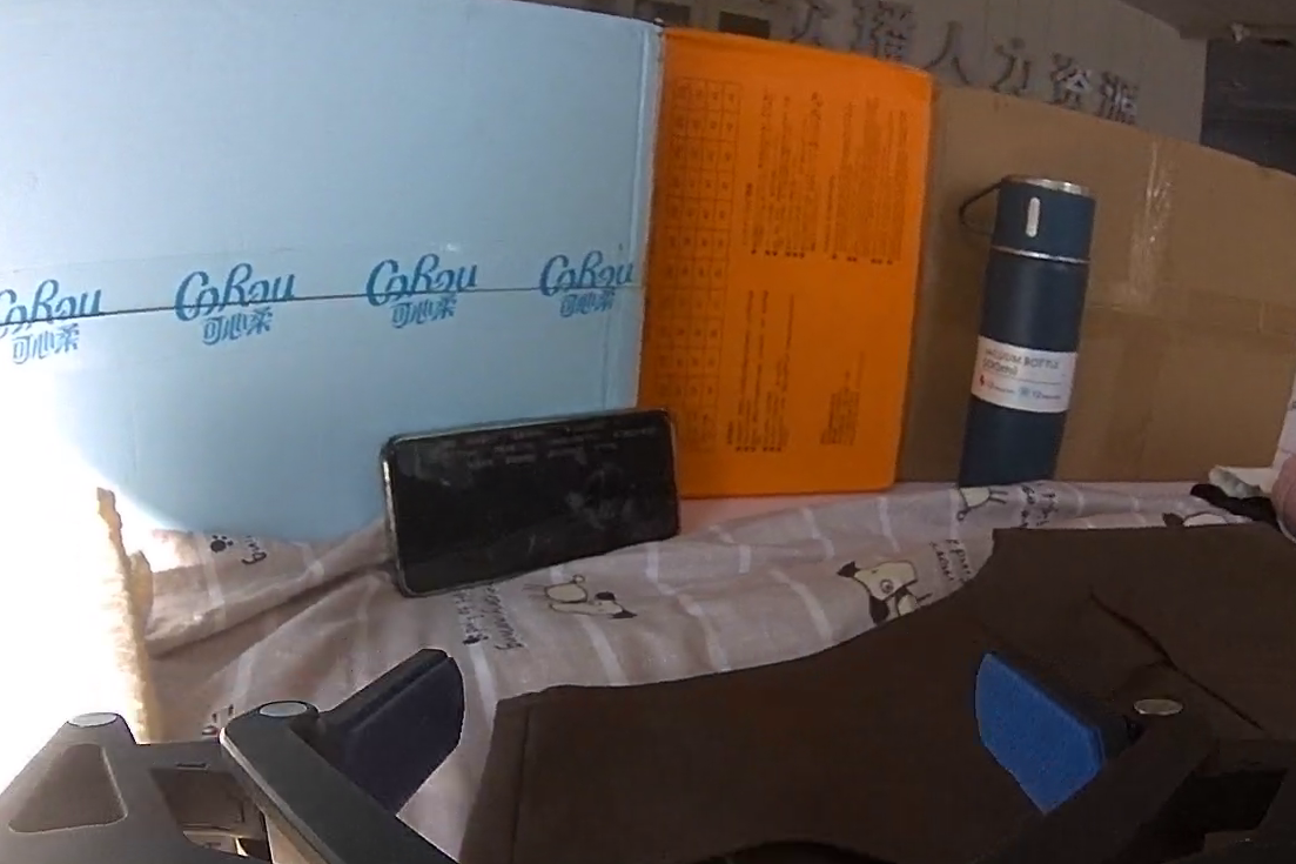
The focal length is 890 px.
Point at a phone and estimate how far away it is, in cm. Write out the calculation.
Pixel: (532, 494)
Opposite edges: (523, 422), (540, 569)
Span in the image = √((540 − 523)² + (569 − 422)²) = 148 px
Physical span ≈ 6.8 cm
Depth = focal length × physical span / span in the image = 890 × 6.8 / 148 = 40.9 cm
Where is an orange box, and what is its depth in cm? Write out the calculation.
Pixel: (779, 273)
Opposite edges: (766, 495), (802, 47)
Span in the image = √((802 − 766)² + (495 − 47)²) = 449 px
Physical span ≈ 26.9 cm
Depth = focal length × physical span / span in the image = 890 × 26.9 / 449 = 53.3 cm
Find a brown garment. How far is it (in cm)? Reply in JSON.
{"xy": [954, 695], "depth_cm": 29.6}
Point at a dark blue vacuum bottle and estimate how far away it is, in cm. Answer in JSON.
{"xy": [1026, 330], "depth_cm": 50.3}
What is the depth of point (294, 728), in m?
0.09
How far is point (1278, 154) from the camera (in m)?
4.95
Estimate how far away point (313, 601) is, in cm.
33.6
